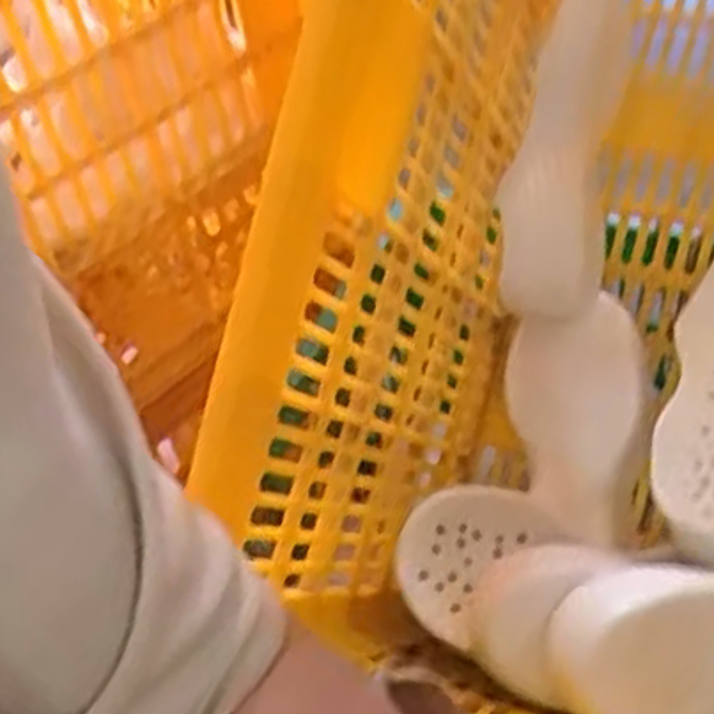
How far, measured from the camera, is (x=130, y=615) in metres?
0.30

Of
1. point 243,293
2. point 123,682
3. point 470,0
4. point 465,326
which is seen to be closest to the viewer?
point 123,682

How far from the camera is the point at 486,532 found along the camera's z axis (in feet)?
2.49

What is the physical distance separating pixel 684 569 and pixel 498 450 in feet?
0.89

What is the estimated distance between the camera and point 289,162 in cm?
62.3

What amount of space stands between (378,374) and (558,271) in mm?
238

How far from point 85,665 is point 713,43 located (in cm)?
88.6

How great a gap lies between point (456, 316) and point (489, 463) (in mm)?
156

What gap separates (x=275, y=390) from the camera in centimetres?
62.1

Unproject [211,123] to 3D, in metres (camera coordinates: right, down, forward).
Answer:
(-0.098, -0.158, 0.825)

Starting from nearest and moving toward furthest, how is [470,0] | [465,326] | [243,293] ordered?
[243,293], [470,0], [465,326]

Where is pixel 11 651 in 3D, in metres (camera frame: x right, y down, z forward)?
(-0.082, 0.070, 0.276)

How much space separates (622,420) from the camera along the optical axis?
88.4 cm

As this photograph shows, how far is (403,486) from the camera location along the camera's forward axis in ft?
2.68

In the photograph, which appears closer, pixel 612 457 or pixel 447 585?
pixel 447 585

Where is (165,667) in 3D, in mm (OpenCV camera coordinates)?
(-52, 83, 309)

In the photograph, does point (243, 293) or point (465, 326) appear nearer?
point (243, 293)

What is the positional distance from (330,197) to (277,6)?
240 millimetres

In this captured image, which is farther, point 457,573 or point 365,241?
point 457,573

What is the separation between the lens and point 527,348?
91.3 cm

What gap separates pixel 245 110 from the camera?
83.6 centimetres

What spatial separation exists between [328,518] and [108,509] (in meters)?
0.43

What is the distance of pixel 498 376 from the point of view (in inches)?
36.41
